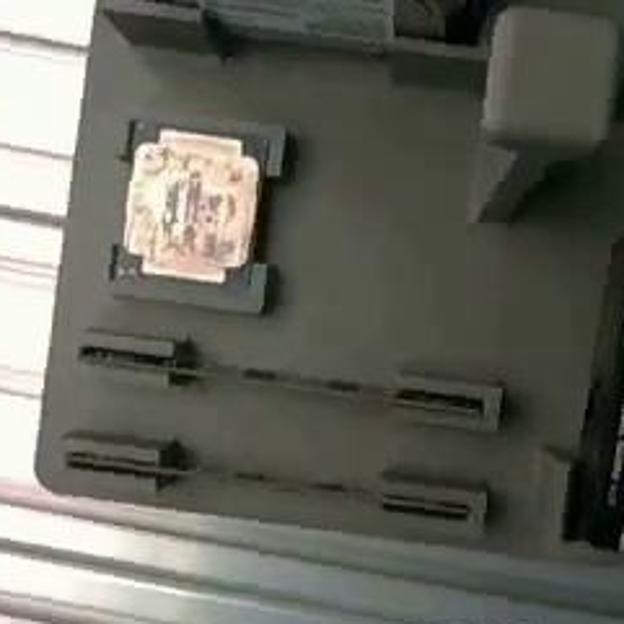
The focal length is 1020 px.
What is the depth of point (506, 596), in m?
0.369
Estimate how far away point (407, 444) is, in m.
0.361
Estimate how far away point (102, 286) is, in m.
0.359
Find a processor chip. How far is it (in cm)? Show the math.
Location: (192, 192)
Endpoints: (182, 277), (200, 134)
Size in the image = √((200 − 182)² + (277 − 134)²) = 144 px
Real size ≈ 4.9 cm
Depth = focal length × real size / size in the image = 1020 × 4.9 / 144 = 34.7 cm
